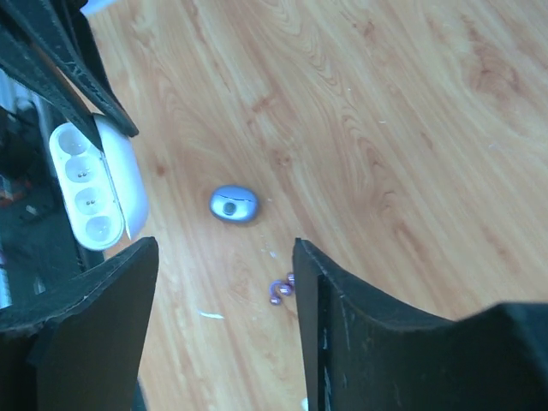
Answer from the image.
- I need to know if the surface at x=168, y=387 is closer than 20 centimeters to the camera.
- No
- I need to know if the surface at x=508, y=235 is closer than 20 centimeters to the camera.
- No
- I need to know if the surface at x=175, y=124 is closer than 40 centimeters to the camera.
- No
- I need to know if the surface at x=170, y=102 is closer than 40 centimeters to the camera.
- No
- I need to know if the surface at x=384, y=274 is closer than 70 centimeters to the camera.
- Yes
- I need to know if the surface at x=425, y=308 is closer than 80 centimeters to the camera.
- Yes
